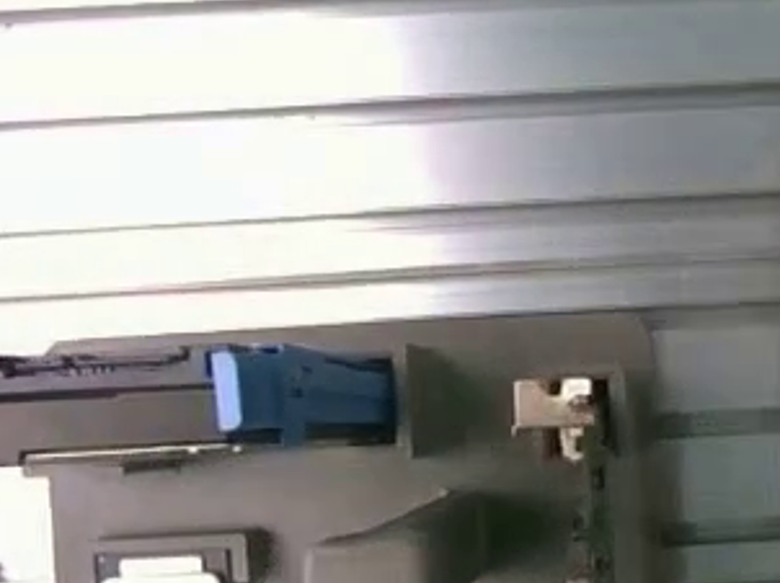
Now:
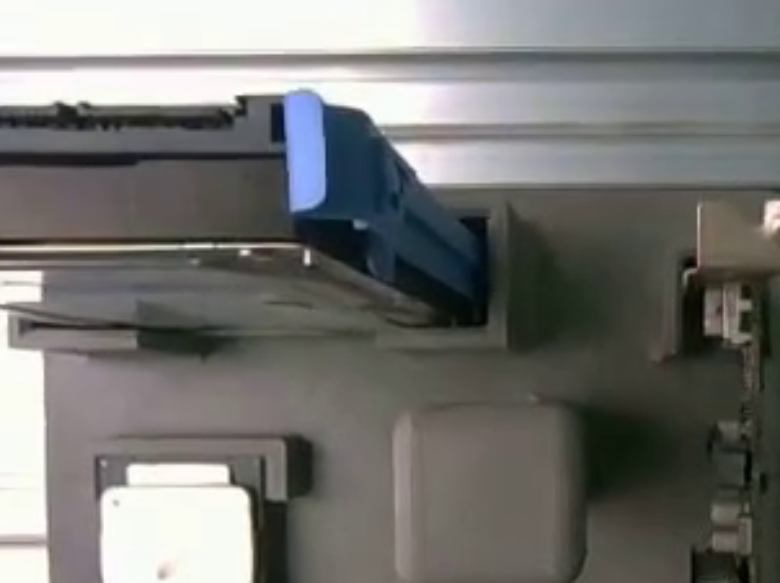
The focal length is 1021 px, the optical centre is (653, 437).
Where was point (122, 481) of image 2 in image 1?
[116, 573]
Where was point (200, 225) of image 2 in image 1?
[161, 434]
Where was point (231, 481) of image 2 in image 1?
[203, 569]
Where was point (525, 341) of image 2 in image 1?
[430, 449]
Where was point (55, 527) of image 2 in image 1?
out of view
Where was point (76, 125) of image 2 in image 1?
[74, 370]
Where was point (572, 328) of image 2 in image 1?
[473, 431]
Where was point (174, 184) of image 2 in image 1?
[142, 408]
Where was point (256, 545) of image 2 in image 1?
out of view
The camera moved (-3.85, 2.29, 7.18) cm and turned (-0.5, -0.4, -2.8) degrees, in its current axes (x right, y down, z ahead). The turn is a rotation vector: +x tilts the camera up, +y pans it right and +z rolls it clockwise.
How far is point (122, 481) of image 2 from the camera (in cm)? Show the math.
Same point in image 1: (116, 573)
Lens distortion: small
Corrected for the turn = (116, 573) rotated by (0.5, 0.4, 2.8) degrees = (120, 537)
Parallax in y = 537 − 481 = 56 px
Pixels from centre = 537 − 437 = 100 px
Depth = (focal length × move down − pixels from centre × move ahead) ÷ parallax = (1021 × 2.29 − 100 × 7.18) ÷ 56 = (2338.09 − 718) ÷ 56 = 1620.09 ÷ 56 = 28.9 cm
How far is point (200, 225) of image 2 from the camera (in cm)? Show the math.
Same point in image 1: (161, 434)
Lens distortion: small
Corrected for the turn = (161, 434) rotated by (0.5, 0.4, 2.8) degrees = (171, 401)
Parallax in y = 401 − 225 = 176 px
Pixels from centre = 401 − 437 = -36 px
Depth = (focal length × move down − pixels from centre × move ahead) ÷ parallax = (1021 × 2.29 − (-36) × 7.18) ÷ 176 = (2338.09 − (-258.48)) ÷ 176 = 2596.57 ÷ 176 = 14.8 cm
